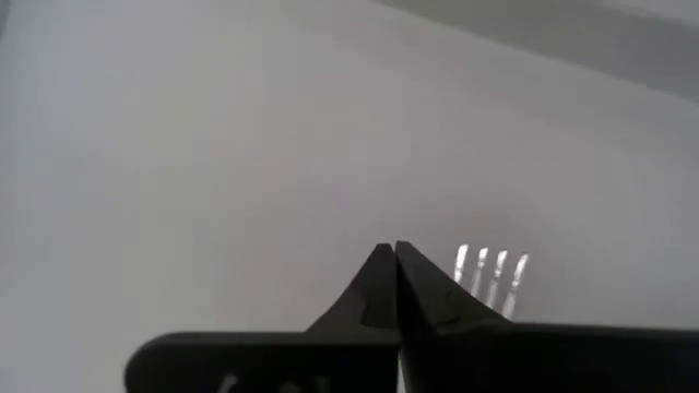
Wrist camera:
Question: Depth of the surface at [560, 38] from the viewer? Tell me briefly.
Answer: About 13.2cm.

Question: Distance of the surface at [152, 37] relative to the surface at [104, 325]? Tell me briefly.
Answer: Around 14.8cm.

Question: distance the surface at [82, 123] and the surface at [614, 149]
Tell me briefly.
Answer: Around 24.7cm.

